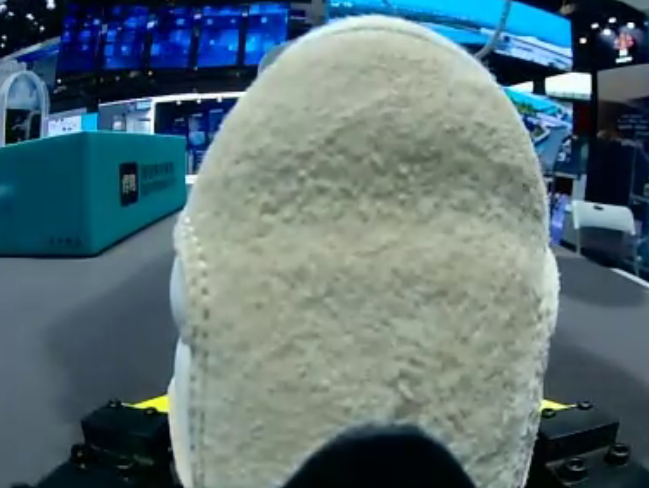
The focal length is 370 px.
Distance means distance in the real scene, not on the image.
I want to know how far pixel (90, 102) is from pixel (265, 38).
~3.04 m

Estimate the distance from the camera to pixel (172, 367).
It's about 0.17 m away.

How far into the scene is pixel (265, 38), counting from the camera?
It's about 5.00 m away.

